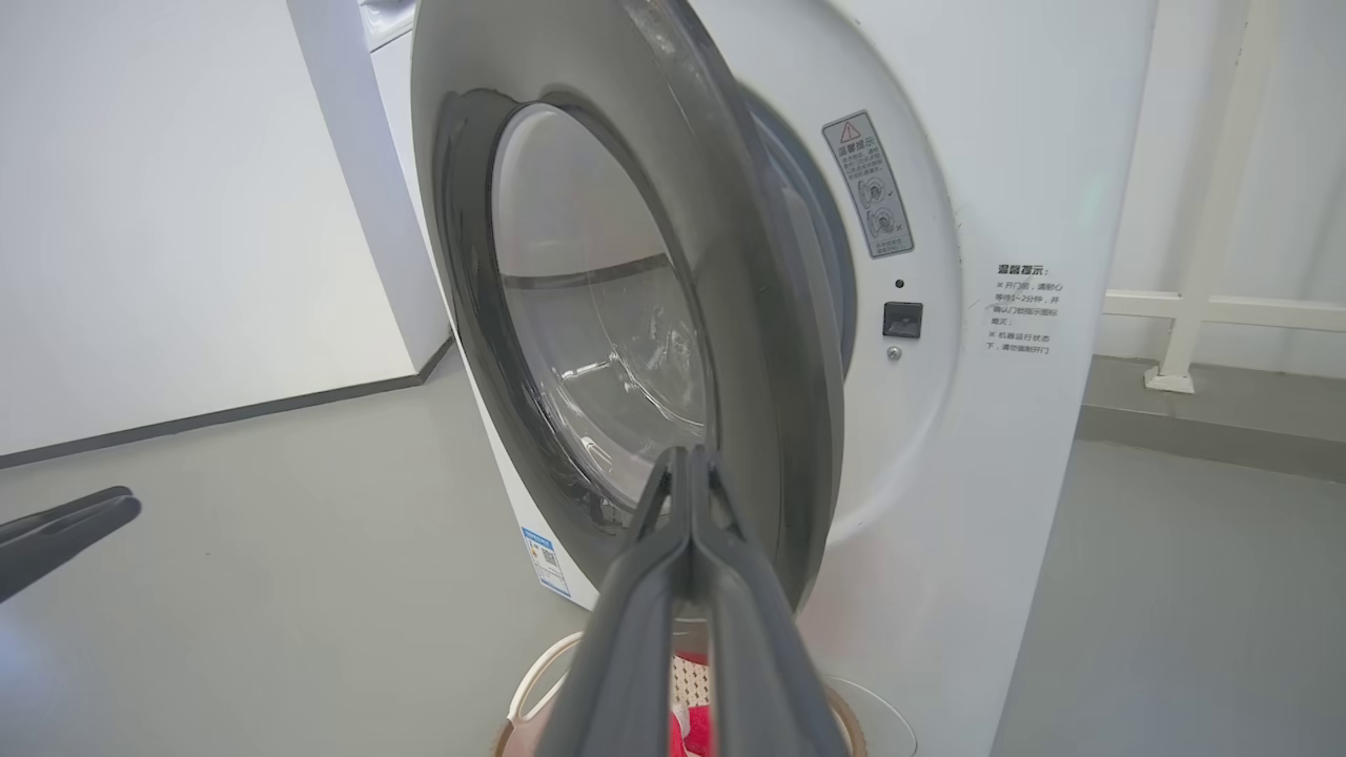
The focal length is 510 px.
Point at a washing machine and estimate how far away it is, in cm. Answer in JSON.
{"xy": [773, 196], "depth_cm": 15.9}
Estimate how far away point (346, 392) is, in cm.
156.2
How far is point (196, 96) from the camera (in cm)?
117.2
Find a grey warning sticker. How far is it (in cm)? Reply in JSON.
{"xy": [853, 138], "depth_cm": 27.7}
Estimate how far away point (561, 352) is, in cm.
47.7
